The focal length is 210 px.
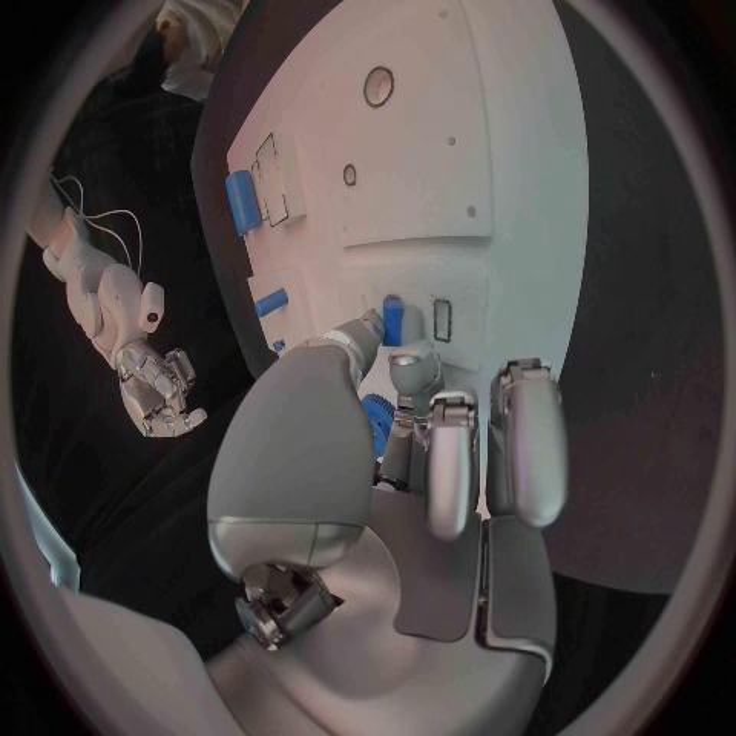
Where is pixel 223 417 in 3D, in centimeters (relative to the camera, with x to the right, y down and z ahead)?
(-74.0, 18.7, 87.7)

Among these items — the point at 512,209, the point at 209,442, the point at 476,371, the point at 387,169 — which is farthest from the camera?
the point at 209,442

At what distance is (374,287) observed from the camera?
15.1cm

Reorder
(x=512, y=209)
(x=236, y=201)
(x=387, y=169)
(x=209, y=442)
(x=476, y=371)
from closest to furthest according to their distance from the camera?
1. (x=512, y=209)
2. (x=387, y=169)
3. (x=476, y=371)
4. (x=236, y=201)
5. (x=209, y=442)

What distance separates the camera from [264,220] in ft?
0.62

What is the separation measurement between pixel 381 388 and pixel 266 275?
185mm

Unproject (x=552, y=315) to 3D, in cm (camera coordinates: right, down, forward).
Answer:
(9.8, -2.4, 8.8)

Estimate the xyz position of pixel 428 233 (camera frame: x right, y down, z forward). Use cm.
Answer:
(3.2, -6.2, 10.7)

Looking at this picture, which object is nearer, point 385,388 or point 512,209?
point 512,209

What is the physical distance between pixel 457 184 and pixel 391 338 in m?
0.09

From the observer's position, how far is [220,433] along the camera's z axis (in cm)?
82.4

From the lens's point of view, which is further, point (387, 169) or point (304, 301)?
point (304, 301)

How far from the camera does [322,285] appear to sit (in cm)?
19.1

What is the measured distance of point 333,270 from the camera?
0.571 feet

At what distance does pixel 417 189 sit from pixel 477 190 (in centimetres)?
3.3

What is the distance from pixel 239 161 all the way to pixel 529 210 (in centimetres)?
30.1

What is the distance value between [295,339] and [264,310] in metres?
0.06

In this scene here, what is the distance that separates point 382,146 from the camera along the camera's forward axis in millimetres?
98

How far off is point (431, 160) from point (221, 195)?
13.91 inches

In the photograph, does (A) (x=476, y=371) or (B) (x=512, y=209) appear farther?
(A) (x=476, y=371)

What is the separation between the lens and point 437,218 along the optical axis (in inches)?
3.95

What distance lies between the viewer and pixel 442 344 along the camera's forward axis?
13.6 cm

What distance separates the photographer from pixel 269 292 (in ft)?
0.80
